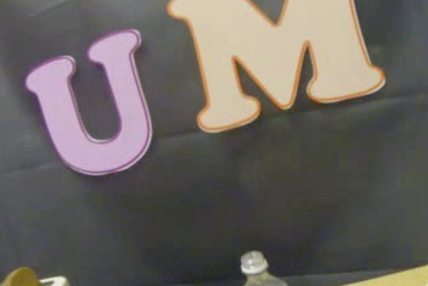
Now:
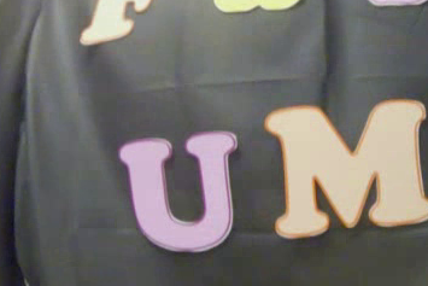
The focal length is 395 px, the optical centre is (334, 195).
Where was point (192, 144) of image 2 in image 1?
[94, 51]
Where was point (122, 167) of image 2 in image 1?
[31, 97]
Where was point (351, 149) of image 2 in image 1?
[273, 19]
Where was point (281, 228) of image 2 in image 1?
[205, 123]
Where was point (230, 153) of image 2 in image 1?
[136, 51]
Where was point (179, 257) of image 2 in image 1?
[105, 182]
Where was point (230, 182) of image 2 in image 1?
[141, 83]
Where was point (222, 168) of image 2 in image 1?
[130, 69]
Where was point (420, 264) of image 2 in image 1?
[378, 148]
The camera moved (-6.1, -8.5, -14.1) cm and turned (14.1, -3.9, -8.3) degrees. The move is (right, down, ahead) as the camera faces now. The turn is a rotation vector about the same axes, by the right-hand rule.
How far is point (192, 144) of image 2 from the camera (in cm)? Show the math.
Same point in image 1: (94, 51)
Lens distortion: too large to triangulate
Estimated depth ~ 89.9 cm
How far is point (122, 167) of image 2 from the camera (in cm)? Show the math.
Same point in image 1: (31, 97)
Lens distortion: too large to triangulate
Estimated depth ~ 90.3 cm
